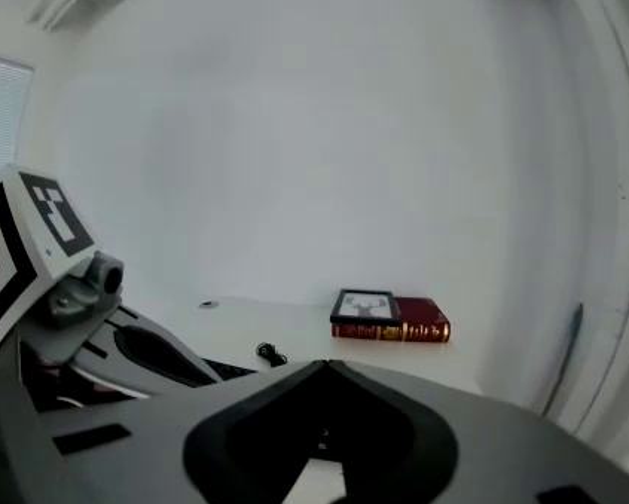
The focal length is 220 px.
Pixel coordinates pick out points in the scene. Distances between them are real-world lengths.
[request] I'm wondering how far the spot at <207, 244> is from the spot at <284, 287>.
[reply] 32.2cm
[request] How far away does the spot at <284, 287> sit from the point where this was shot?
[reply] 71.5cm
[request] How far is the spot at <207, 244> from where the picture was taken?
[reply] 76.7cm
[request] What's the distance from my viewpoint to the spot at <423, 149>?
[reply] 54.7cm
[request] What depth would a depth sensor at the camera report for the spot at <188, 362>?
[reply] 13.6cm
[request] Report the depth difference of the spot at <207, 287> with respect to the spot at <513, 177>.
[reply] 31.3cm
[request] In three-dimensional space, how far apart are the spot at <220, 234> and the spot at <423, 149>?
[reply] 68.4cm
